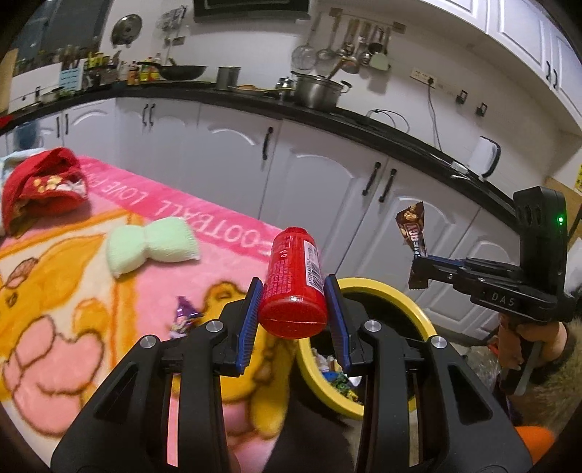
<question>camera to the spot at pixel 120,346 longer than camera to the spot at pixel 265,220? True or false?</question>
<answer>false</answer>
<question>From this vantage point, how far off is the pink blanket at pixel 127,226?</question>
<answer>roughly 253 millimeters</answer>
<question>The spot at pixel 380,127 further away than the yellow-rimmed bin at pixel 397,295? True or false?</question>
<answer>true</answer>
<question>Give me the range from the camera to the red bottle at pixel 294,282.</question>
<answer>roughly 108 millimeters</answer>
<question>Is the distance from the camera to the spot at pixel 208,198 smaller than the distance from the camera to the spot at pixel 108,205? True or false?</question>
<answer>false</answer>
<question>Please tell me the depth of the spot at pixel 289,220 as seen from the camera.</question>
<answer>roughly 909 millimeters</answer>
